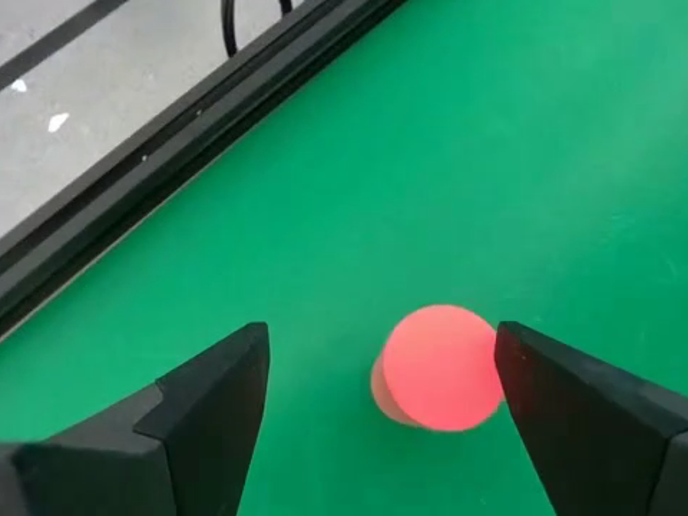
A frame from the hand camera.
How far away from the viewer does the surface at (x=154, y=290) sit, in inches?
Around 6.9in.
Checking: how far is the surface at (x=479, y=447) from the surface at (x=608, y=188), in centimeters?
Just about 11.3cm.
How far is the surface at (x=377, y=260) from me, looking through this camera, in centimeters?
Around 17.8cm.
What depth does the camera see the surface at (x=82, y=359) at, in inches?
The camera is 6.6in from the surface at (x=82, y=359).
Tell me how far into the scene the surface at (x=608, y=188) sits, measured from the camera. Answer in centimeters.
Approximately 18.4cm.
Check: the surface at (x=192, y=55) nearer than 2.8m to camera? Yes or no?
Yes.
